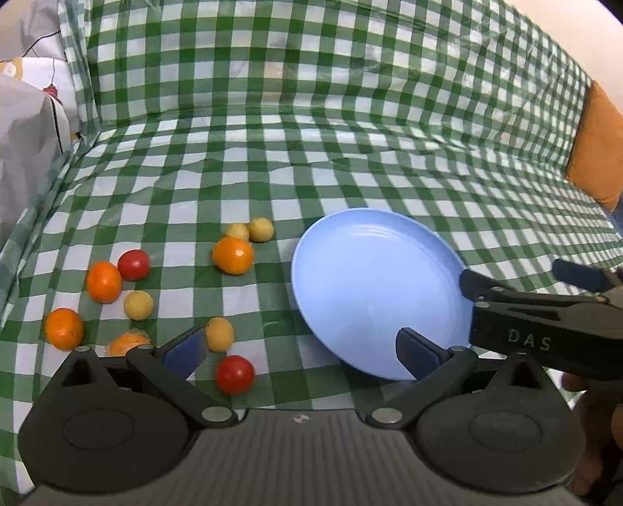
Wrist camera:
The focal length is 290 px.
(1) Tell me the distance from the viewpoint to the surface at (61, 283). Answer in a sentence.
Solution: That's 8.7 in.
(2) Compute the depth of the empty blue plate located at (362, 273) in camera coordinates. Tell me briefly.
Solution: 11.7 in.
(3) From the camera, how far is the red tomato located at (234, 375)? Tell me briefly.
Solution: Depth: 7.5 in.
(4) depth of the surface at (423, 43)
Tell me briefly.
Solution: 16.7 in, roughly.
(5) What is the true 3D distance from the red tomato located at (234, 375) to the empty blue plate located at (362, 273)? Tell me briefly.
Solution: About 6.6 in apart.
(6) What distance is the surface at (363, 319) from the camera at? Tell me briefly.
Solution: 10.3 in, roughly.
(7) Can you tell how far the surface at (279, 329) is from the camera? Tell me briefly.
Solution: Depth: 9.7 in.
(8) the depth at the surface at (482, 262)? Tell me briefly.
Solution: 13.7 in.
